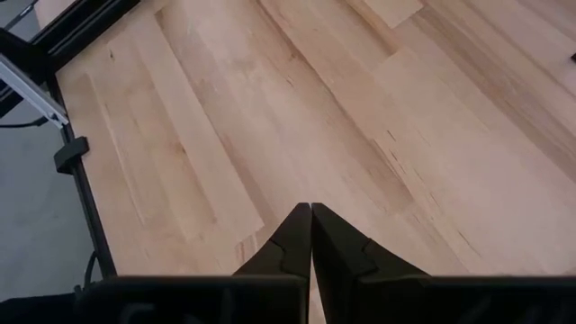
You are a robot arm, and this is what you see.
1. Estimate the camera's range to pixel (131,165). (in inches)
15.2 inches.
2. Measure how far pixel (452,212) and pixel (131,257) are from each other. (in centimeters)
35.5 centimeters.
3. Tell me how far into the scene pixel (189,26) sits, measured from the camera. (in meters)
0.415 meters.
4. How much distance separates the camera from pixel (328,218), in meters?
0.091 meters.
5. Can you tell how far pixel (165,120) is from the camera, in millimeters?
387 millimeters.
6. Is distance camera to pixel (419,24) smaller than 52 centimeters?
Yes.
